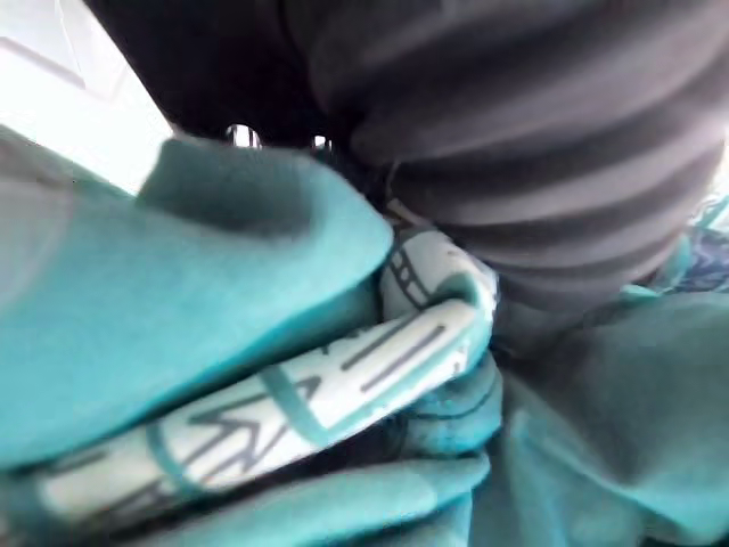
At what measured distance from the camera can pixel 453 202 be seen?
0.063 meters

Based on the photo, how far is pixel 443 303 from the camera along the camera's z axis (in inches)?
2.22

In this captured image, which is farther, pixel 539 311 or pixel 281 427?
pixel 539 311

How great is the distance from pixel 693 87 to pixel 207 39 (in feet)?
0.348

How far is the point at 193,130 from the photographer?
11.3cm

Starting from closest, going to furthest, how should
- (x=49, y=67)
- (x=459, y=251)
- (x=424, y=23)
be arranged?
(x=424, y=23) < (x=459, y=251) < (x=49, y=67)

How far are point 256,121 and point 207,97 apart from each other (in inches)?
0.66

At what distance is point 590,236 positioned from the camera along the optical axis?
0.211 feet

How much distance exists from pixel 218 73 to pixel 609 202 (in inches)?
4.14

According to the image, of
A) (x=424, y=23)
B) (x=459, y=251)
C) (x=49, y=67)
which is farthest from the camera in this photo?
(x=49, y=67)

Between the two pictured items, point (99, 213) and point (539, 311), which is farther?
point (539, 311)

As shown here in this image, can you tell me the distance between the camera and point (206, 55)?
95 millimetres

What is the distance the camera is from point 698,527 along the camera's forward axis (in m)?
0.077

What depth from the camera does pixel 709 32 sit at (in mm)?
42

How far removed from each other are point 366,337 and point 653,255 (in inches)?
2.43

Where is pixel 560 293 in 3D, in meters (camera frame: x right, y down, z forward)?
(0.042, 0.001, 0.075)

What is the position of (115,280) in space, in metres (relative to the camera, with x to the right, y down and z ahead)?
(-0.034, -0.001, 0.046)

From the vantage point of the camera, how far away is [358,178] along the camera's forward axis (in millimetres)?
76

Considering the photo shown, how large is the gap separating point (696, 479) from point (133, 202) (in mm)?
121

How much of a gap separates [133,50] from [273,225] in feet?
0.320

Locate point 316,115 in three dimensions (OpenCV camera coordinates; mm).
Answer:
(-16, -49, 99)

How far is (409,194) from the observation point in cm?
6.9
